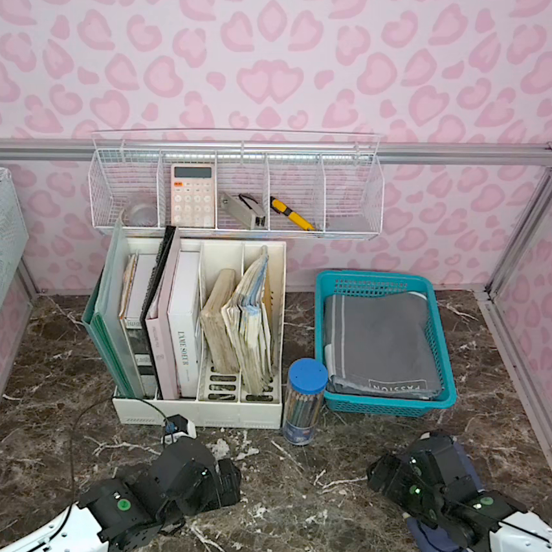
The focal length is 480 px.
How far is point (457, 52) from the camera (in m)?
0.857
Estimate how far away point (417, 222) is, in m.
1.122
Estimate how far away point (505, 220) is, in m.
1.117
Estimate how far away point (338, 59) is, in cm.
86.4
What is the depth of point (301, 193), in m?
1.060
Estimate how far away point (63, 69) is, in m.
0.871
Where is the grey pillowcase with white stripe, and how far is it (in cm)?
(376, 343), 101.2 cm
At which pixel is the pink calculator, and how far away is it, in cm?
(192, 184), 96.5 cm
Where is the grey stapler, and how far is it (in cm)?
(242, 206), 101.1 cm
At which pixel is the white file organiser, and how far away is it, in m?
(208, 316), 0.926 m
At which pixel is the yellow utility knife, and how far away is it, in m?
(293, 215), 0.999 m
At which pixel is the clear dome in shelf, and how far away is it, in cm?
(144, 215), 99.9 cm
